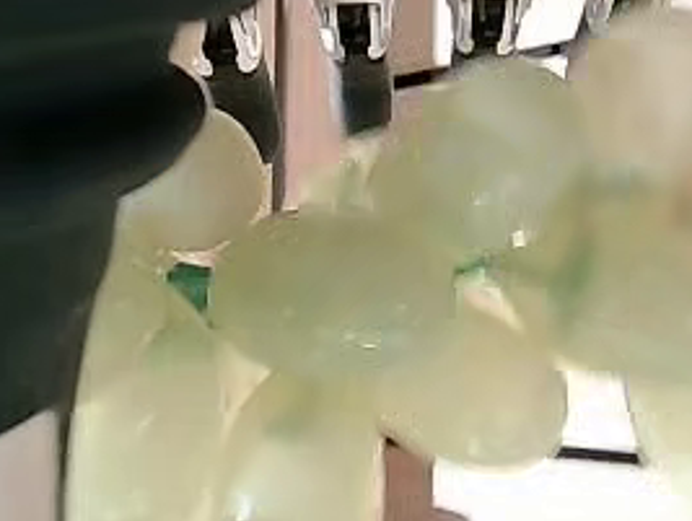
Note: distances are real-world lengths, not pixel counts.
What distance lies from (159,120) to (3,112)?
1.2 cm

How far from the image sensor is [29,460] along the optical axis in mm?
69

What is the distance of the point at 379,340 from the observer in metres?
0.10

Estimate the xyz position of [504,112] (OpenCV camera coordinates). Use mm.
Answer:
(20, -19, 104)

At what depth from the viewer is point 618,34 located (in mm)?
113

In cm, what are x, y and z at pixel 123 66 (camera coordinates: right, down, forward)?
(-1.5, -1.3, 6.0)

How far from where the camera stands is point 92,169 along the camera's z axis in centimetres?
5.9

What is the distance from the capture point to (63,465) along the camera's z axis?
76mm

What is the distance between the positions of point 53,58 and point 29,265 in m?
0.01

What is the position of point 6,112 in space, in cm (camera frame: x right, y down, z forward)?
(-2.1, -0.9, 5.4)

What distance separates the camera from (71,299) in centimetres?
6.5

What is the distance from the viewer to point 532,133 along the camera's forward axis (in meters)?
0.10

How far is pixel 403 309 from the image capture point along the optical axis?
0.10 meters

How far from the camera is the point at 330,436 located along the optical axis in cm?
9.8
